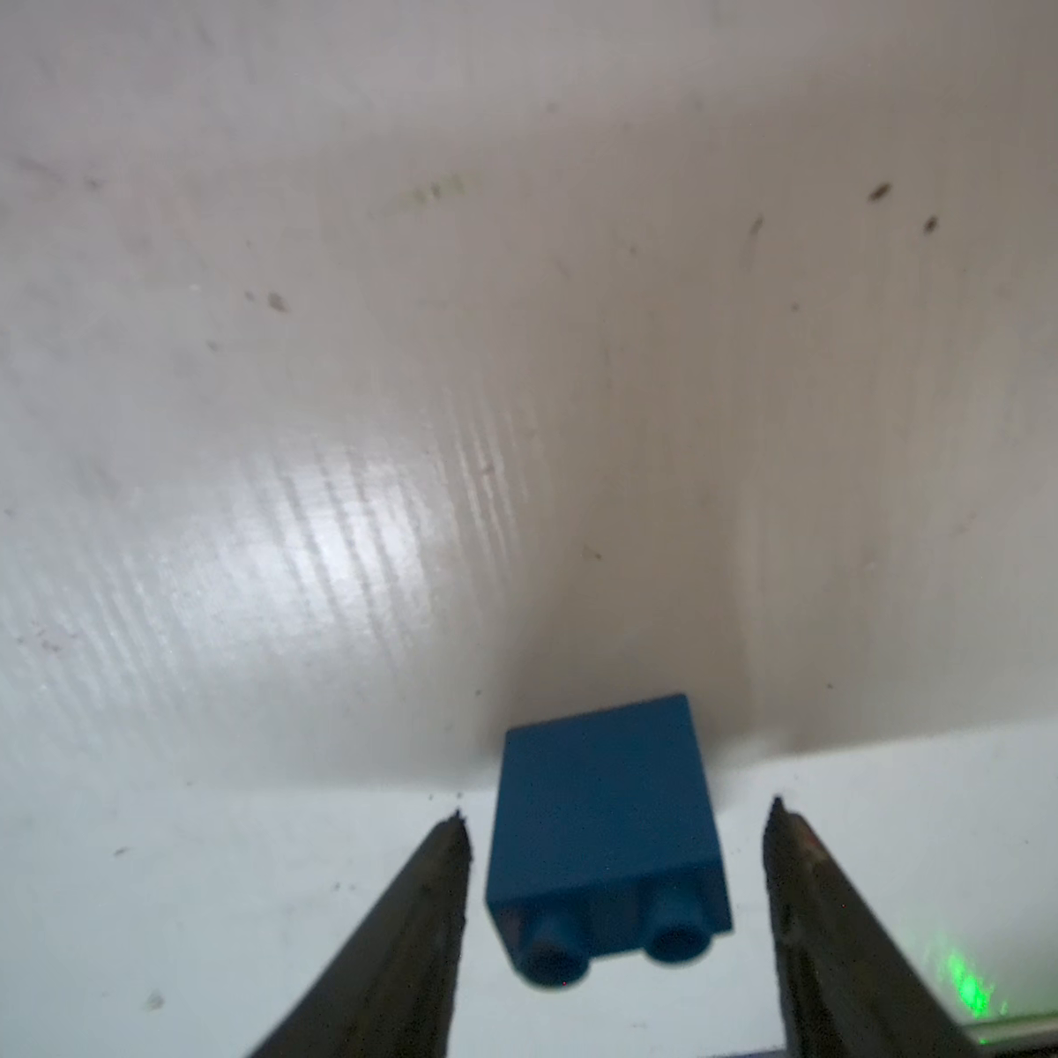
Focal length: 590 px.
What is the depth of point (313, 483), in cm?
8.3
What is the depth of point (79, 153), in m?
0.065
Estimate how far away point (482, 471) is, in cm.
8.5
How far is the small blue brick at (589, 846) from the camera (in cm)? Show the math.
Actual size: about 3.1 cm
Endpoints: (489, 867), (714, 821)
Size in pixels = sqrt((714 - 489)^2 + (867 - 821)^2) = 230 px
Depth = focal length * actual size / size in pixels = 590 * 3.1 / 230 = 8.0 cm
